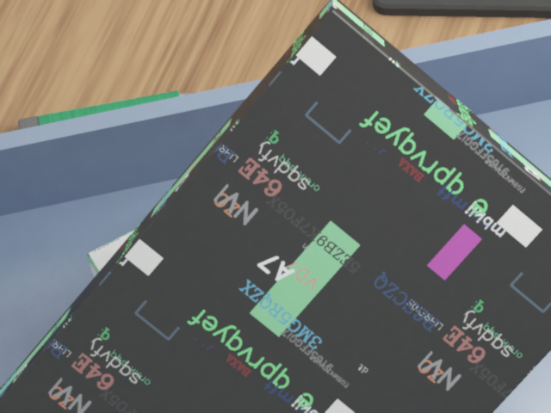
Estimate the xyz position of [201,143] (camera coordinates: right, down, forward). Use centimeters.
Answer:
(-4.6, -3.9, 113.0)

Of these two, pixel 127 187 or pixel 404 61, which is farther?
pixel 127 187

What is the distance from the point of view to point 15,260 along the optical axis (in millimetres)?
1132

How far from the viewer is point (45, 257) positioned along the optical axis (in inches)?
44.56

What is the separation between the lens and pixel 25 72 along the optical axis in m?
1.208

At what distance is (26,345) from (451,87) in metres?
0.305

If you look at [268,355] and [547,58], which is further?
[547,58]

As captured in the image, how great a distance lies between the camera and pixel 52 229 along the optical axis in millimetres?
1142

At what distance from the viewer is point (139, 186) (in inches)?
45.49

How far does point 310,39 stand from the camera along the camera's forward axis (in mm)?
874

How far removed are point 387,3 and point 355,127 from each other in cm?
34.4

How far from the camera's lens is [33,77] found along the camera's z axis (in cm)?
120.5

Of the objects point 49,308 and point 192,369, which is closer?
point 192,369

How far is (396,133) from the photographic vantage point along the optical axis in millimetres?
883

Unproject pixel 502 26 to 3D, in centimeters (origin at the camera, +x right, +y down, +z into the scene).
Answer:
(15.0, -11.9, 121.4)

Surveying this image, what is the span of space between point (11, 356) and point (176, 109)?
0.178 meters

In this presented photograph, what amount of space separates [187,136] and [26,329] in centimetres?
15.2

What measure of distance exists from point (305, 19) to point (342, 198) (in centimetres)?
35.1

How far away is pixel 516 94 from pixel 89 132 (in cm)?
27.5

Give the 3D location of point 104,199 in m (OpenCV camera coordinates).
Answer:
(-0.107, -0.005, 1.152)

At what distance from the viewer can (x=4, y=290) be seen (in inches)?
44.14
